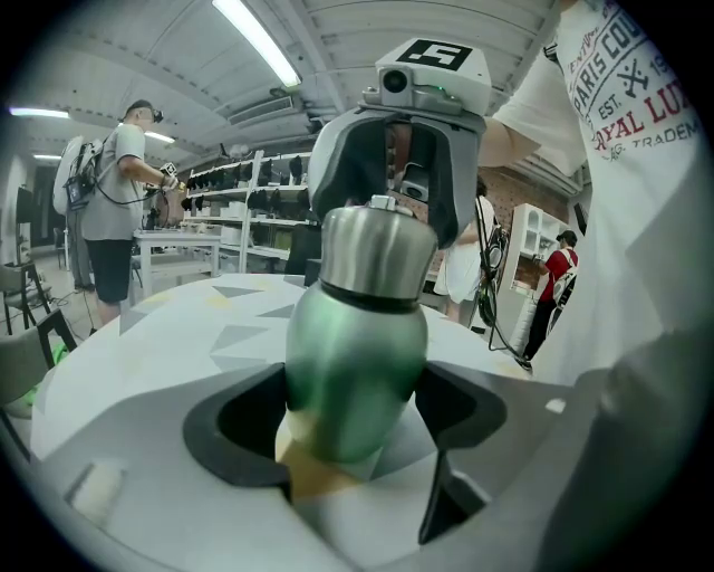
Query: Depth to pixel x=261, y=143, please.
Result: around 2378 millimetres
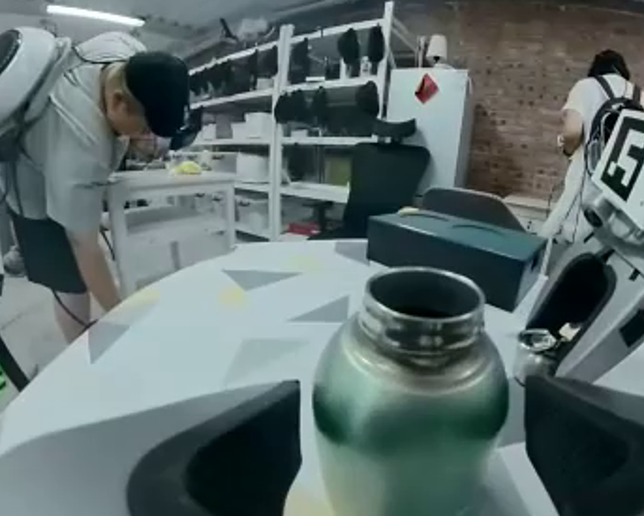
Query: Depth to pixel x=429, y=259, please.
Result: around 356 millimetres
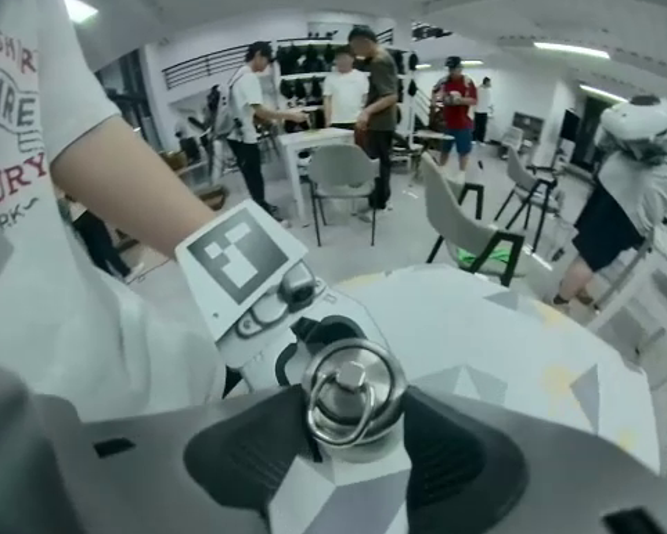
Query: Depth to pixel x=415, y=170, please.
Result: around 2953 millimetres
